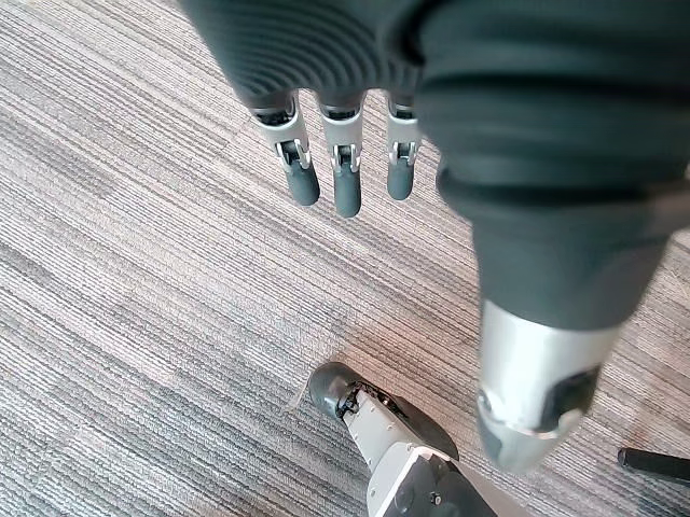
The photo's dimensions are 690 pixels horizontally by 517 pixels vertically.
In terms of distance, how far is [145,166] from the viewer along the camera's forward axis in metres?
0.482

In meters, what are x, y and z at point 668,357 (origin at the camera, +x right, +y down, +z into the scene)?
(0.488, 0.138, 0.504)

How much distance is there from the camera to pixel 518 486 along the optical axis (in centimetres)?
42.4

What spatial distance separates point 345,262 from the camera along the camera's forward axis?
0.482 metres

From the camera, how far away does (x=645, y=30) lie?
40mm

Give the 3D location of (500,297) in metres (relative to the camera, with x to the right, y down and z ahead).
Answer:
(0.030, 0.006, 0.066)

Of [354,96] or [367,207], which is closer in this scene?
[354,96]

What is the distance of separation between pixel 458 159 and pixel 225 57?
0.181 feet

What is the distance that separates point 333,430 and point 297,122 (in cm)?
40.7

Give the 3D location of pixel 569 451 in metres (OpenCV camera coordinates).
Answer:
(0.294, 0.252, 0.447)

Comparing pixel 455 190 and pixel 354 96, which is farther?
pixel 354 96

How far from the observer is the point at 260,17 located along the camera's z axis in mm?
60

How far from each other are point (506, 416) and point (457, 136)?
0.058 metres

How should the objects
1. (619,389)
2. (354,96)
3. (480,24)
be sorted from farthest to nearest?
(619,389) → (354,96) → (480,24)

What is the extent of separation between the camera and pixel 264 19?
0.061 metres

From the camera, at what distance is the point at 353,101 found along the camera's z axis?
0.321ft

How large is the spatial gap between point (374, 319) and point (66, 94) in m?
0.573

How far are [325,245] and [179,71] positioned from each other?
0.368m

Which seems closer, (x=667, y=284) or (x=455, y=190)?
(x=455, y=190)

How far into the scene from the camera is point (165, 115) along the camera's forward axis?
50.2cm

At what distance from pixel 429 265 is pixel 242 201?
29.9 cm

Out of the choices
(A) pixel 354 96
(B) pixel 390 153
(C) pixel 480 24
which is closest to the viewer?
(C) pixel 480 24

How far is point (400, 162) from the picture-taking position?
0.525ft
